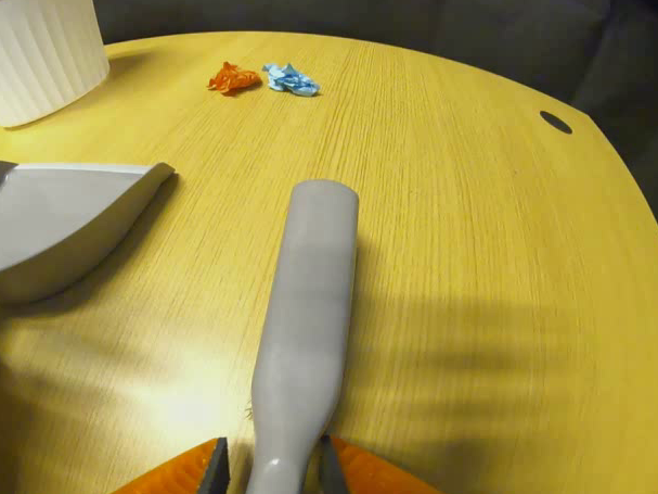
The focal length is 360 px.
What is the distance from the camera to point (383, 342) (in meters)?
0.196

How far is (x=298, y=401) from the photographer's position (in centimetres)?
11.6

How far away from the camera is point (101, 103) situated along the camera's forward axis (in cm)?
34.3

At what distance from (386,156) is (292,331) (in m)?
0.221

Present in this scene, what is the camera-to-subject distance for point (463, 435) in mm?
165

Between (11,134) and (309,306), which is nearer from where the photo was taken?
(309,306)

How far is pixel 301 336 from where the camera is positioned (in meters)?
0.129

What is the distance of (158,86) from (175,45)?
0.201m

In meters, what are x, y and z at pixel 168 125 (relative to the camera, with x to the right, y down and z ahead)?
(-0.155, -0.147, 0.308)

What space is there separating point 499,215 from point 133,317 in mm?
292

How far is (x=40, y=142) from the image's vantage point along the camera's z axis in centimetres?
29.6

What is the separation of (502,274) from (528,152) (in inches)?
8.50

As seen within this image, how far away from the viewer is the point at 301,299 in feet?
0.452

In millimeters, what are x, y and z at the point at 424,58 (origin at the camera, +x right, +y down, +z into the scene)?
(170, -360, 484)

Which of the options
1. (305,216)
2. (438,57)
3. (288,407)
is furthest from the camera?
(438,57)

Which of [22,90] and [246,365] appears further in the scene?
[22,90]

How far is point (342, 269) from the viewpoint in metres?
0.150
